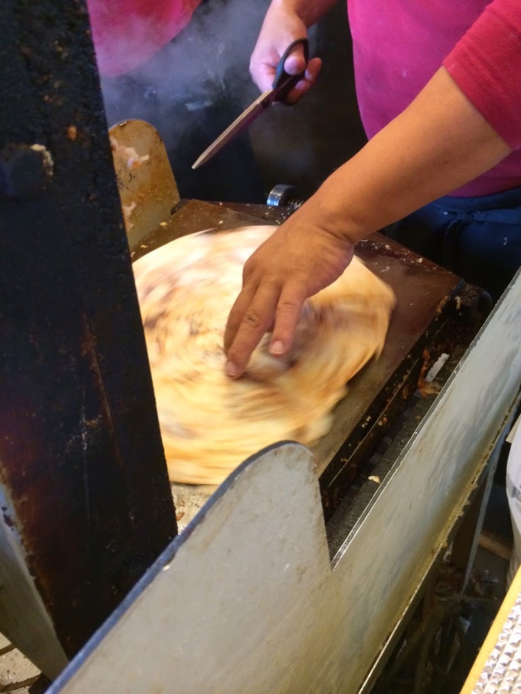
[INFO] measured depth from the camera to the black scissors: 35.9 inches
